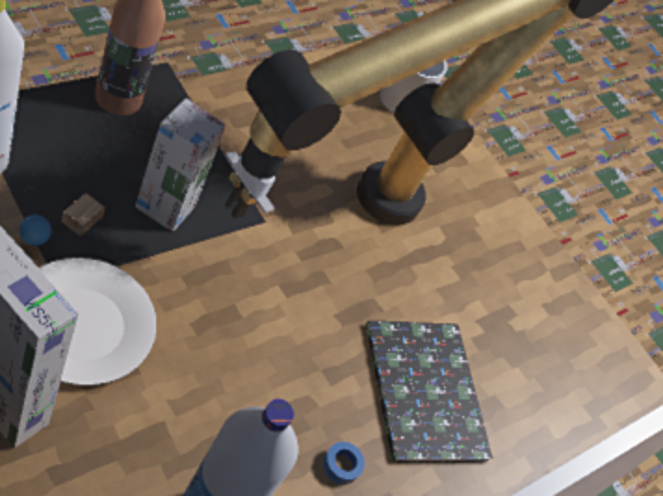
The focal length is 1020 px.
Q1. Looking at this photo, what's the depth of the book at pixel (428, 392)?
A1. Looking through the camera, the book at pixel (428, 392) is about 1.48 m away.

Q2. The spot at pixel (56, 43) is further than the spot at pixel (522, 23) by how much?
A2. Depth-wise, the spot at pixel (56, 43) exceeds the spot at pixel (522, 23) by 1.46 m.

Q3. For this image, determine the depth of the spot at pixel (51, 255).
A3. From the viewpoint of this photo, the spot at pixel (51, 255) is 1.41 m away.

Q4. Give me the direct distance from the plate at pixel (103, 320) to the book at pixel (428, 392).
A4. The direct distance between the plate at pixel (103, 320) and the book at pixel (428, 392) works out to 0.47 m.

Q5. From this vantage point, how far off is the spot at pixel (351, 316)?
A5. The spot at pixel (351, 316) has a depth from the camera of 1.53 m.

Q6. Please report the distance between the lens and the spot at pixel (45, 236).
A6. The distance between the lens and the spot at pixel (45, 236) is 1.39 m.

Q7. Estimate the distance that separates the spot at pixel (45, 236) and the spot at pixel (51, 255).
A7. In the real scene, the spot at pixel (45, 236) and the spot at pixel (51, 255) are separated by 0.03 m, point to point.

